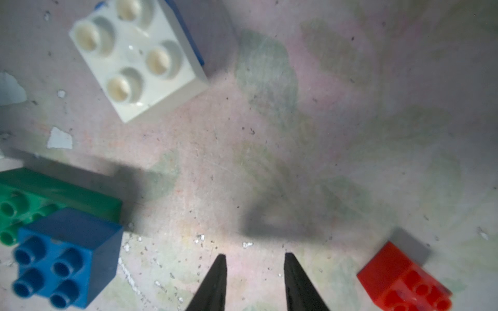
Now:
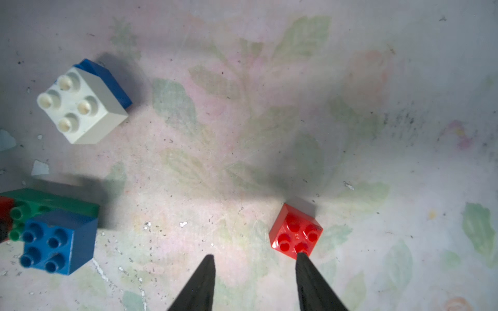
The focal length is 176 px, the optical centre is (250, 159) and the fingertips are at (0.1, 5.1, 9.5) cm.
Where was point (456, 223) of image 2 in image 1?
out of view
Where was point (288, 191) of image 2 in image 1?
[398, 226]
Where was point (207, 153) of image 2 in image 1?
[300, 158]
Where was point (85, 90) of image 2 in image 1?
[162, 28]
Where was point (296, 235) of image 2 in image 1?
[416, 296]
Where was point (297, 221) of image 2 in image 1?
[423, 280]
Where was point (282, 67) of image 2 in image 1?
[448, 45]
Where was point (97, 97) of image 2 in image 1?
[181, 46]
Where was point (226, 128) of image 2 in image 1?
[336, 127]
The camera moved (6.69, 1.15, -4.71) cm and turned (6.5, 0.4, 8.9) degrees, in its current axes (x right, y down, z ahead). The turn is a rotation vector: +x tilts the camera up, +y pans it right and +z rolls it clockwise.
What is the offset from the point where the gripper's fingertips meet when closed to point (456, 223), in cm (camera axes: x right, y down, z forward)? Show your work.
Match in image 1: out of view, so can't triangulate
Depth: about 16.1 cm
Right of the camera: about 19.0 cm
Down from the camera: about 5.4 cm
Offset = (right, down, depth) - fingertips = (19.0, 5.4, 16.1) - (0.1, 5.1, 9.5) = (18.9, 0.3, 6.6) cm
Is that point where the fingertips would close? no
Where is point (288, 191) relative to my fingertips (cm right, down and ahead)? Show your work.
Match in image 1: (398, 226)
Lens distortion: small
Corrected for the turn = (398, 226) rotated by (-6.5, -0.4, -8.9) degrees = (413, 224)
Shift in x = 413 - 288 = 125 px
Pixels from centre = 413 - 250 = 163 px
Depth = (focal length * move right - pixels from centre * move ahead) / shift = (176 * 6.69 - 163 * (-4.71)) / 125 = (1177.44 - (-767.73)) / 125 = 1945.17 / 125 = 15.6 cm
Right of the camera: about 3.4 cm
Down from the camera: about 2.6 cm
Offset = (right, down, depth) - fingertips = (3.4, 2.6, 15.6) - (0.1, 5.1, 9.5) = (3.3, -2.5, 6.1) cm
Is that point where the fingertips would close? no
